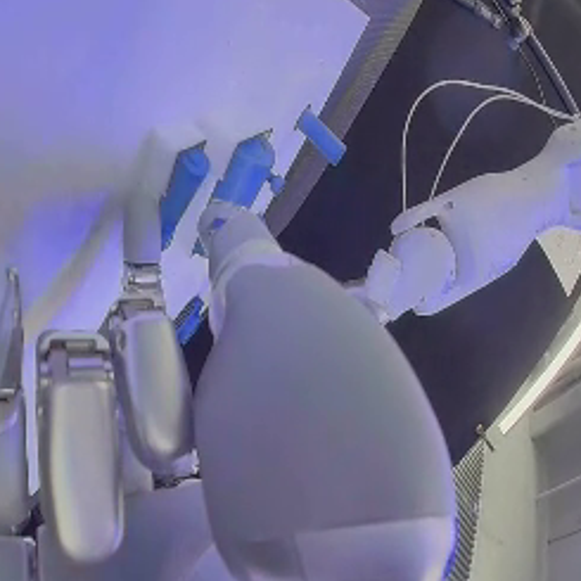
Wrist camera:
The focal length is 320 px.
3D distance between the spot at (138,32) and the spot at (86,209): 2.1 inches.
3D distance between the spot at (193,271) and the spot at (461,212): 13.3 inches.
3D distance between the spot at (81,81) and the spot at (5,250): 1.9 inches.
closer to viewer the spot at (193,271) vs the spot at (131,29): The spot at (131,29).
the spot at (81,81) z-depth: 2.6 inches.
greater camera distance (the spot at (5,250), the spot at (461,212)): The spot at (461,212).
